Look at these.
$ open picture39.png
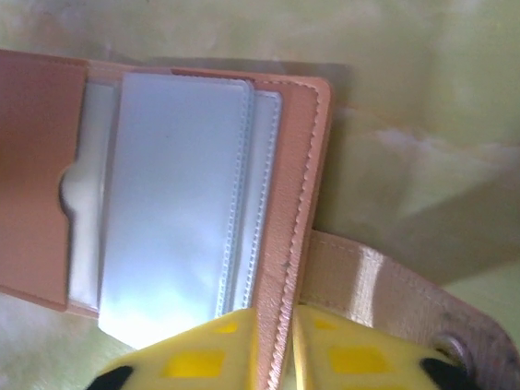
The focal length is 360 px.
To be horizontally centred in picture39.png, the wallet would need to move right.
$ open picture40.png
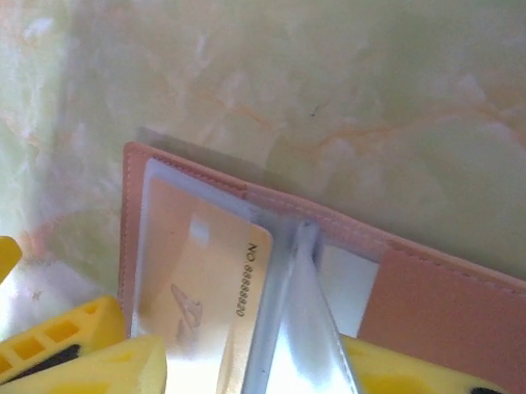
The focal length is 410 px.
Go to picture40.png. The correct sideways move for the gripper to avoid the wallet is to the left.
